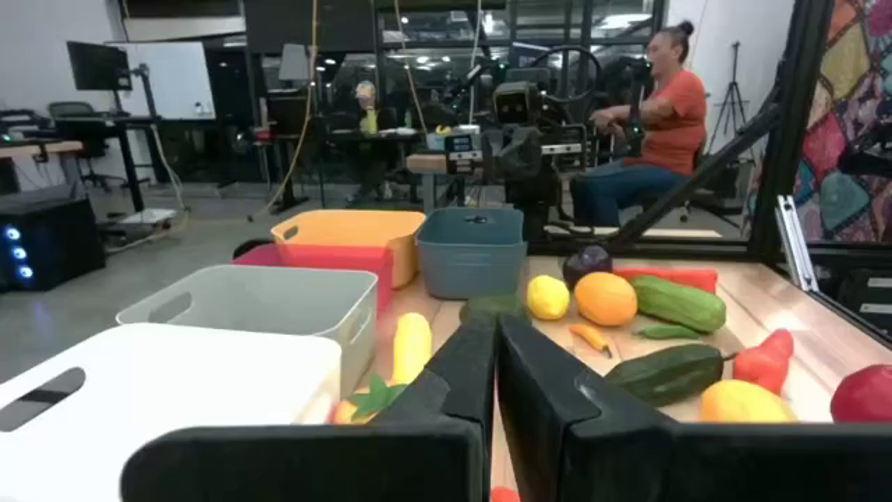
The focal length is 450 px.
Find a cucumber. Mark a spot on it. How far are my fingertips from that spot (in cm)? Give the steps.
Where the fingertips would meet: pixel (492, 334), depth ≈ 11.0 cm
Cucumber: pixel (664, 377), depth ≈ 37.7 cm
Ahead = object depth - fingertip depth = 37.7 - 11.0 = 26.7 cm
Right of the fingertips ≈ 16.9 cm
Down from the fingertips ≈ 8.3 cm
Distance = √(ahead² + right² + down²) = √(26.7² + 16.9² + 8.3²) = 32.7 cm
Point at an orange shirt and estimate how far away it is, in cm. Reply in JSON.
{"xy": [676, 137], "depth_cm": 223.2}
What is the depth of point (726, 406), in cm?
30.5
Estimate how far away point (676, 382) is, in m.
0.378
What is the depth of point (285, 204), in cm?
465.9
